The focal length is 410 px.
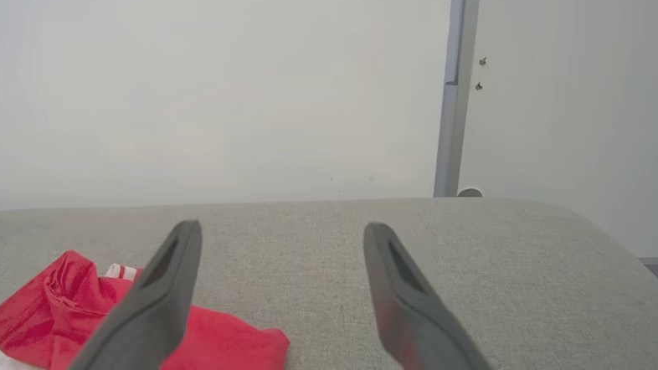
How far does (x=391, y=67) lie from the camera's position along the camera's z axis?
24.29 inches

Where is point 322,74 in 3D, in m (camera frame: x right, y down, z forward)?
(-0.010, -0.164, 0.615)

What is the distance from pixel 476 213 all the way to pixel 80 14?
0.600 meters

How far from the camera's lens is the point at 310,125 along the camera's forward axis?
65.0cm

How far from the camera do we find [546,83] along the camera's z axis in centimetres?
67.9

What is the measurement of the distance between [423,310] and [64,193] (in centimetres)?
77.0

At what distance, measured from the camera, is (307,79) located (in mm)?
617

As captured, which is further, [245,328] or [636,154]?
[636,154]

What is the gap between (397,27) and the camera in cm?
59.2

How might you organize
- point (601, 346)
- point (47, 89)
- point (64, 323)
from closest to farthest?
point (64, 323) < point (601, 346) < point (47, 89)

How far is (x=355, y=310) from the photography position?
13.44 inches

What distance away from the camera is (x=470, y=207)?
1.690 feet

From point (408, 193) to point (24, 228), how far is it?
55.9 centimetres

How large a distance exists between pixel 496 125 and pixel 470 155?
0.202ft

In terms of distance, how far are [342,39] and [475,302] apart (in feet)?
1.305

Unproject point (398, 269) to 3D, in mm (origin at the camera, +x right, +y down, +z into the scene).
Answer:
(15, 19, 94)

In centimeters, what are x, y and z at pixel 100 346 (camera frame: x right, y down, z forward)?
(-3.9, 2.8, 6.7)

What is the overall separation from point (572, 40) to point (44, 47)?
798 millimetres

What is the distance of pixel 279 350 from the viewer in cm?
28.2

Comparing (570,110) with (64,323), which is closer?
(64,323)

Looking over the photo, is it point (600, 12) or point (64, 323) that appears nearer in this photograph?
point (64, 323)

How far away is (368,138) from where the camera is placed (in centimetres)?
66.4

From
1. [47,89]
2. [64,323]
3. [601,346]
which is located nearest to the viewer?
[64,323]
